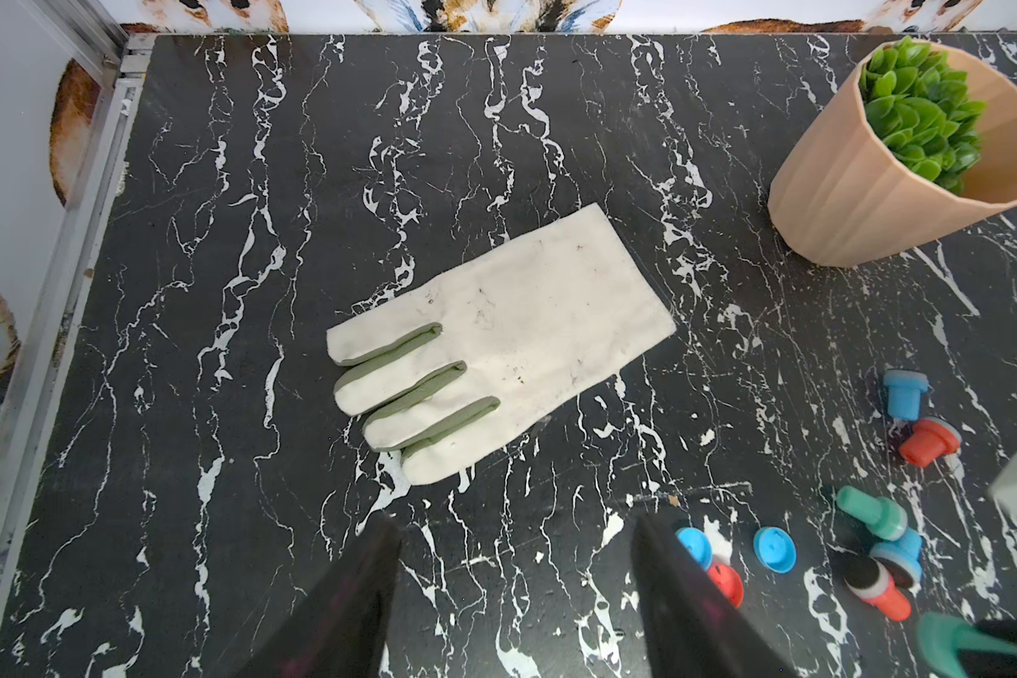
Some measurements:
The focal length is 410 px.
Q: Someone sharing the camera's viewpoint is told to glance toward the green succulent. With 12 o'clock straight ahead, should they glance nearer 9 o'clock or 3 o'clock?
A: 3 o'clock.
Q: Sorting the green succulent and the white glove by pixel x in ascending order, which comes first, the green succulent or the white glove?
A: The white glove.
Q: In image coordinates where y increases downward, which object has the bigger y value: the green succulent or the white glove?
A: The white glove.
